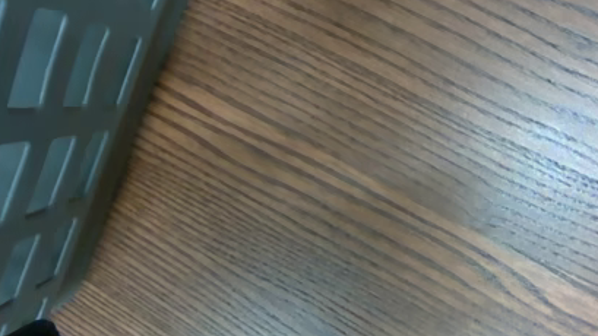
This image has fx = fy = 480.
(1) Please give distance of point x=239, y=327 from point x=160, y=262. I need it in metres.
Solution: 0.05
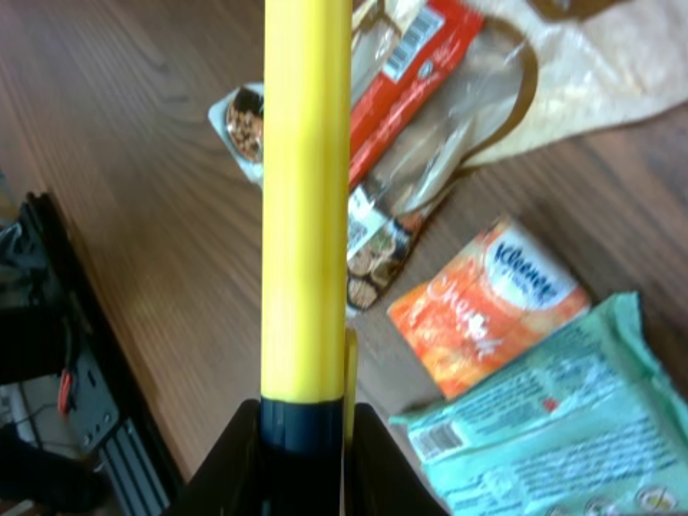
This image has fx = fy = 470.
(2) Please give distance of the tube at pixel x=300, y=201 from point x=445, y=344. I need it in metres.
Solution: 0.16
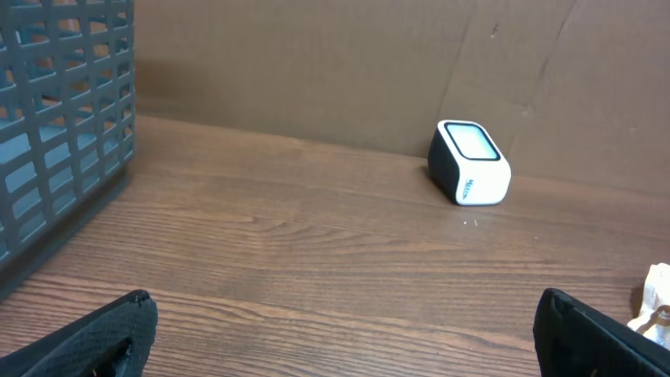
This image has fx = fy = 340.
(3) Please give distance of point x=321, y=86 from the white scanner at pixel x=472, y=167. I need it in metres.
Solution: 0.29
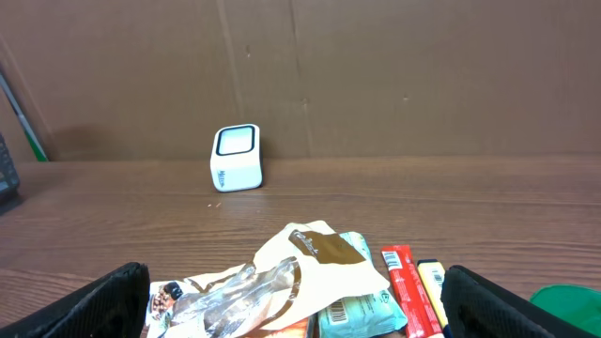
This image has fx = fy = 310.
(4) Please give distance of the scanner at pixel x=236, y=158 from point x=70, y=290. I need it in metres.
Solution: 0.30
